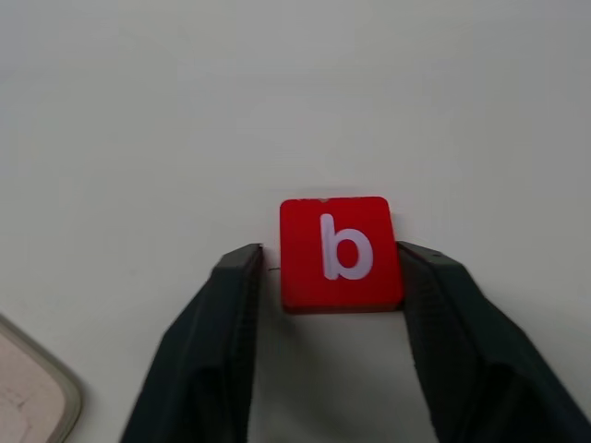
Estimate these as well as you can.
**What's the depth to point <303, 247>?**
Approx. 9.7 cm.

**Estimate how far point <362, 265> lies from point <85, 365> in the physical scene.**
Approx. 7.7 cm.

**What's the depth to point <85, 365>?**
Approx. 9.4 cm.

